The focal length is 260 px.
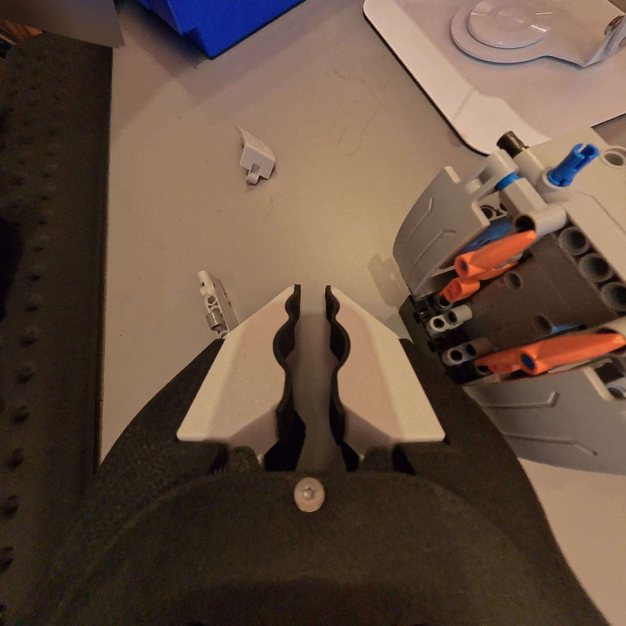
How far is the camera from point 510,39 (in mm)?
202

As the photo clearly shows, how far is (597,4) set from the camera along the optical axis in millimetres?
212

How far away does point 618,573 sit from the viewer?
0.115 meters

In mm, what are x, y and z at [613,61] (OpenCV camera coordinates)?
(222, -186, 194)

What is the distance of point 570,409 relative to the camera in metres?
0.066

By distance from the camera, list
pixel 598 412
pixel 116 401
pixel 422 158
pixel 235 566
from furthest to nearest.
pixel 422 158 → pixel 116 401 → pixel 598 412 → pixel 235 566

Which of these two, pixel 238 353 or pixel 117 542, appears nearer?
pixel 117 542

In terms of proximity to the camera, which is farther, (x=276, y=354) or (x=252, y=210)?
(x=252, y=210)

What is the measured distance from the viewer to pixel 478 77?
20.5cm

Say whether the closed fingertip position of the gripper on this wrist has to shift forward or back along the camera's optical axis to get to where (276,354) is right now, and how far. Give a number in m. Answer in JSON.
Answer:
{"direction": "back", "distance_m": 0.065}

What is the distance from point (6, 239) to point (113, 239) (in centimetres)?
6.3

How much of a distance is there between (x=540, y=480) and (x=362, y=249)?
0.154 m

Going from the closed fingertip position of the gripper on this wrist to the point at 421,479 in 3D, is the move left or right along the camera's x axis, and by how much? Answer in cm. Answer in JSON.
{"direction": "right", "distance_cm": 2.1}

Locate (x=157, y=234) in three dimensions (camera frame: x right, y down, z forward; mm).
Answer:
(-116, -58, 196)

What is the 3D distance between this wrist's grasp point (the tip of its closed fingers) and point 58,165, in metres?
0.221

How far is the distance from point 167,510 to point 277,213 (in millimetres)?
180

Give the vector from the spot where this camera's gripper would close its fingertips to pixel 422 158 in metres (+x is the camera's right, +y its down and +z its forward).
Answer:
(0.079, -0.098, 0.039)

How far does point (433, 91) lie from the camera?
20.6 centimetres

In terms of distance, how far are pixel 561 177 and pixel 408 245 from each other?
49mm

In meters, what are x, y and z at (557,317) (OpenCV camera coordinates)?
(0.073, 0.001, 0.078)

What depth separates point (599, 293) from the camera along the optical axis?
6.5 cm

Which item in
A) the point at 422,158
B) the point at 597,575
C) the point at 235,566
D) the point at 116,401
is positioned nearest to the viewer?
the point at 235,566

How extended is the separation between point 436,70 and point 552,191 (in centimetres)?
22.2

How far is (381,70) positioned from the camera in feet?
0.731

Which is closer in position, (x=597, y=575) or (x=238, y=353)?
(x=238, y=353)

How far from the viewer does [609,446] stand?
60 millimetres

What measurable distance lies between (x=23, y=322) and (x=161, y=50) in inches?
11.38
